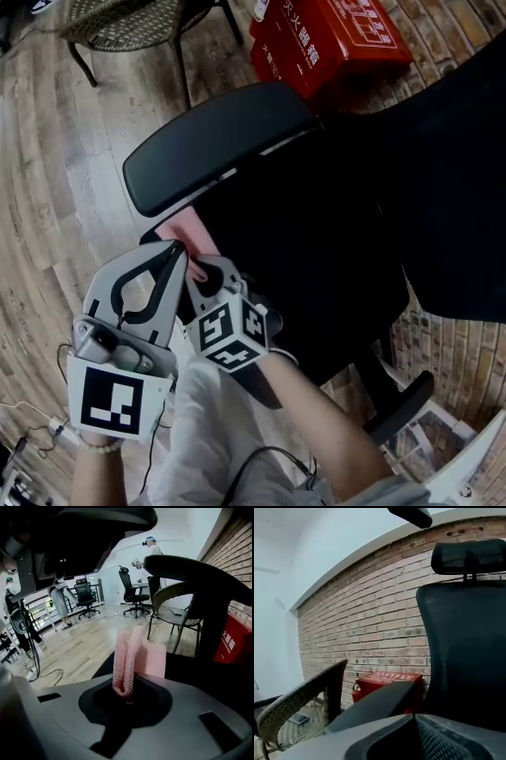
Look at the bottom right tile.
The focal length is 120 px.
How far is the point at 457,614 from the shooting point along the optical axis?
0.456 m

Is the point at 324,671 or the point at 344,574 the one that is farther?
the point at 344,574

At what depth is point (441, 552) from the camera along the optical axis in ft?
1.518

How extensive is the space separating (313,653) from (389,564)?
1.548 meters

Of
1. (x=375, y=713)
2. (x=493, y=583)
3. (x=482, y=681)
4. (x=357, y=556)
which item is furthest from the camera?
(x=357, y=556)

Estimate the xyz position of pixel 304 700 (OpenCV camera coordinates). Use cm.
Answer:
(-27.0, 21.5, 38.0)

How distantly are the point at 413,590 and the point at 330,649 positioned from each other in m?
1.106

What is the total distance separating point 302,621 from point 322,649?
0.860 m

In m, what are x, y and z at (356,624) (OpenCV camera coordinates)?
(-0.208, -0.080, 1.119)

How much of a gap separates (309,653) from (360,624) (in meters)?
1.259

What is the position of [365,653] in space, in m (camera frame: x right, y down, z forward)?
(-0.126, 0.162, 1.048)

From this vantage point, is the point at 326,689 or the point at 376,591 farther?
the point at 376,591

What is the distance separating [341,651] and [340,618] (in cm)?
32.6

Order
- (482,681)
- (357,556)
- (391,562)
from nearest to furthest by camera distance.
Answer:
(482,681) < (391,562) < (357,556)

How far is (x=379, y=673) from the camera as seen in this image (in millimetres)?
862

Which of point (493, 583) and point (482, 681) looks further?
point (493, 583)

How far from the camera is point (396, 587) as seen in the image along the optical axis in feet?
2.808

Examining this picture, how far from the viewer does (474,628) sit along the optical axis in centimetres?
40.8

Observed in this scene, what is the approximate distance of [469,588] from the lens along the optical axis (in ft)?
1.545

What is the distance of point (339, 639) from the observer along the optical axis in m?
1.291

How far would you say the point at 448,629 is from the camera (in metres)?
0.458

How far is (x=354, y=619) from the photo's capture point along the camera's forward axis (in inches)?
44.64

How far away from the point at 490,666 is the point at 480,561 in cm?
45.8
